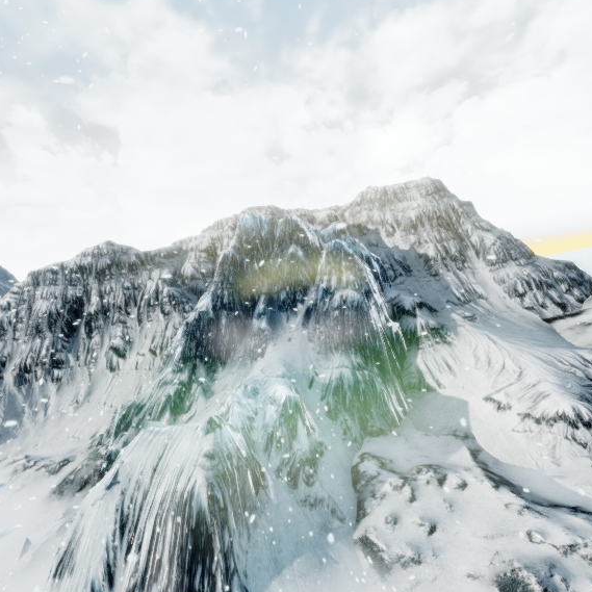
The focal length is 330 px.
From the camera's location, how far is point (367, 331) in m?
7.71

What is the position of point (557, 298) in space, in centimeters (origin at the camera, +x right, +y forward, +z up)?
(745, 946, -6)

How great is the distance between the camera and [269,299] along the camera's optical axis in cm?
928

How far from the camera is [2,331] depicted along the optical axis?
34.9ft

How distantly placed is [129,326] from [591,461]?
463 inches

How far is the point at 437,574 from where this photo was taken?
3.55 meters

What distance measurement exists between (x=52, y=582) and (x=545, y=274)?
1309 cm

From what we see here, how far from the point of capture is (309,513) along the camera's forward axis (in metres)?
4.51

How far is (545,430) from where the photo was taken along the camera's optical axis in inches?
209

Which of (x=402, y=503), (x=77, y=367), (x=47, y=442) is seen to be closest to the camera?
(x=402, y=503)

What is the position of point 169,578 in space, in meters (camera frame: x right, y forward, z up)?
(-1.43, 3.69, -3.18)

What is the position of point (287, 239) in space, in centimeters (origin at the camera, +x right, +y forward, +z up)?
(-27, 1079, 181)

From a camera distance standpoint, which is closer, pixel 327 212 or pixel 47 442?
pixel 47 442

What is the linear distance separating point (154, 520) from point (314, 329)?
5.12 metres

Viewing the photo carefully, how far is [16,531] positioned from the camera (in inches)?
220

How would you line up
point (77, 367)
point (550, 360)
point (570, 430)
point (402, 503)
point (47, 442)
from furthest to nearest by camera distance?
point (77, 367) > point (47, 442) > point (550, 360) > point (570, 430) > point (402, 503)

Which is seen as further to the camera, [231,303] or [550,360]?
[231,303]

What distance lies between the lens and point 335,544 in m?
4.13

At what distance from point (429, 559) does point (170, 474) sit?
332cm

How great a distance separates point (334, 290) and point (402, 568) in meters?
6.07

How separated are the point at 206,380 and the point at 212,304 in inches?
87.0

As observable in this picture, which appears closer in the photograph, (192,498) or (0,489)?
(192,498)

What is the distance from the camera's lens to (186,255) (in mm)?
13498
